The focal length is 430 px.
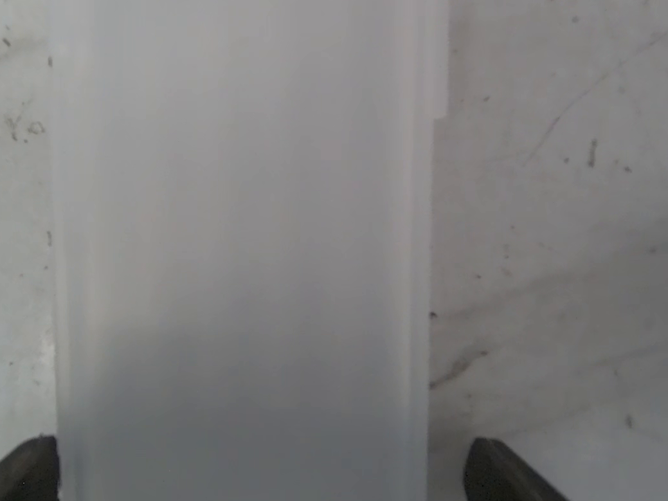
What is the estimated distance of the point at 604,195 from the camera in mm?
103

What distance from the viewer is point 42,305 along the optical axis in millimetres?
95

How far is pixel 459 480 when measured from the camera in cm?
10.8

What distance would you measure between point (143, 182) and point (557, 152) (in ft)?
0.30

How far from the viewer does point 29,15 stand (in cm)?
8.8

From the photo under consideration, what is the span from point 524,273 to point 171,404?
8.5cm

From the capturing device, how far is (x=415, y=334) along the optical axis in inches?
4.07

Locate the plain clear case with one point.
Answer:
(243, 166)

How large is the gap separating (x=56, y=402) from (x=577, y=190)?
12.8cm

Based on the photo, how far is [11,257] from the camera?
0.09 m

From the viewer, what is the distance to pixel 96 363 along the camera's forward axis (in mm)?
98

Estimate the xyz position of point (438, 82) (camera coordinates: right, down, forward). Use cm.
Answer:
(2.2, -3.5, 9.8)

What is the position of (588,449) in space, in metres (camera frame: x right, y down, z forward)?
(0.055, 0.041, 0.109)

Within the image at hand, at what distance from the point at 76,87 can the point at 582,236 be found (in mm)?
118

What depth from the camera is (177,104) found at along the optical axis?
9.3 centimetres
